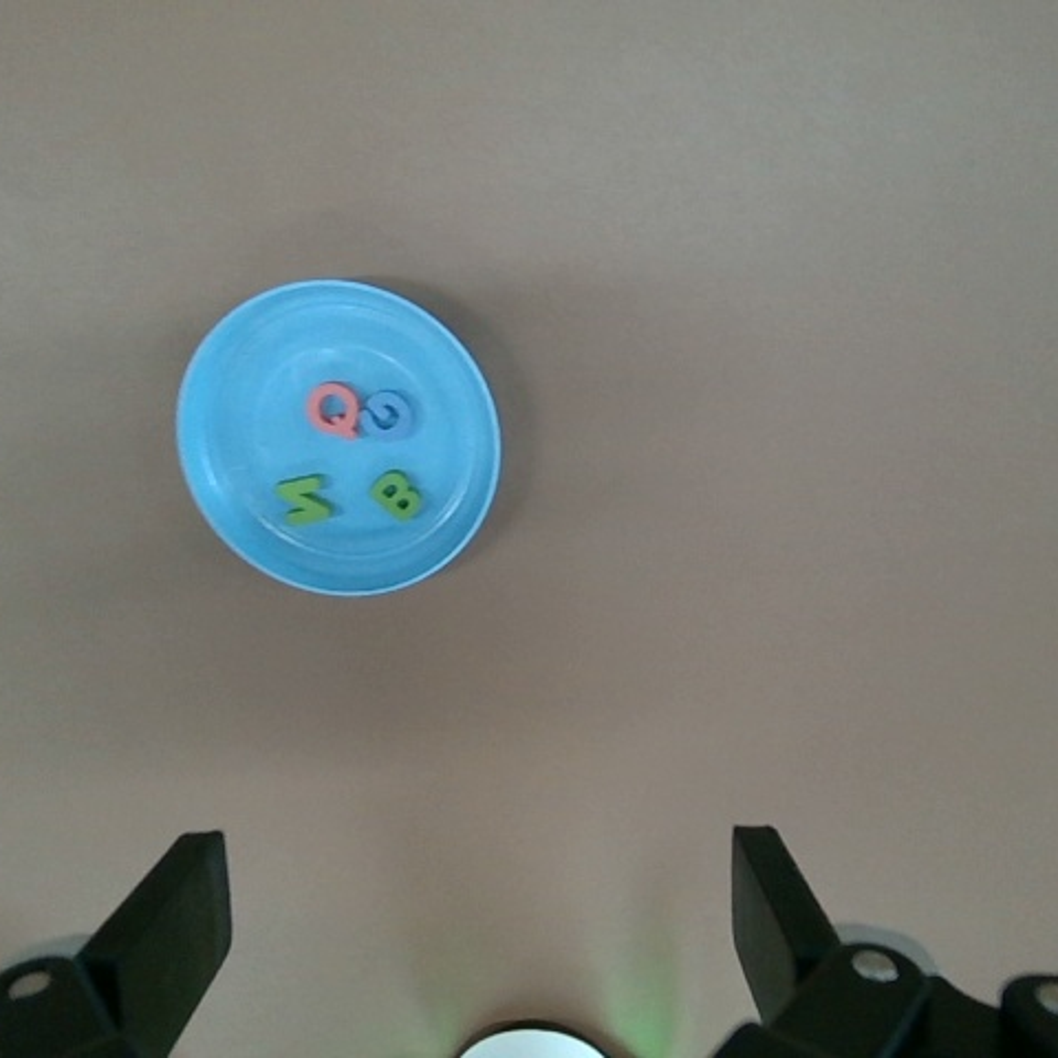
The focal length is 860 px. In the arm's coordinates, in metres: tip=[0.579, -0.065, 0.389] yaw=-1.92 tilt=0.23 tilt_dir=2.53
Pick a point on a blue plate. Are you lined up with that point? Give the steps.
Blue plate: pixel (338, 417)
Going straight down, the gripper lands at: (549, 420)
Error right in the picture ≈ -0.131 m
Error up in the picture ≈ 0.003 m
Picture right, in the arm's axes = (cos(yaw), sin(yaw)) = (cos(-1.92), sin(-1.92)) = (-0.342, -0.940)
Picture up, in the arm's axes = (-sin(yaw), cos(yaw)) = (0.940, -0.342)
Move = error right × picture right + error up × picture up = -0.131 × (-0.342, -0.940) + 0.003 × (0.940, -0.342) = (0.048, 0.122) m
Goal = tip + move = (0.579, -0.065) + (0.048, 0.122) = (0.627, 0.057) m
Distance to move = √(0.048² + 0.122²) = 0.131 m
Lined up (within 0.02 m)? 0.131 ≥ 0.02, so no
